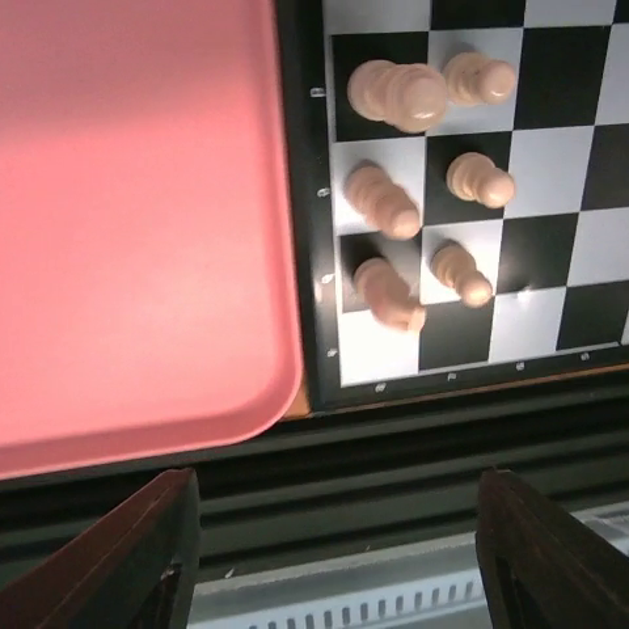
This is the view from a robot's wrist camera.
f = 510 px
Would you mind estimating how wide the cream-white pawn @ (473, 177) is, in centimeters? 1.5 cm or so.
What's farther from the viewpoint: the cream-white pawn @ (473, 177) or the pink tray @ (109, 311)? The pink tray, it's more distant.
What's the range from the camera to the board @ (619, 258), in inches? It's 8.2 in away.
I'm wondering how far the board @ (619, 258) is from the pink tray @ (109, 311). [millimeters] Around 202 mm, point to point.
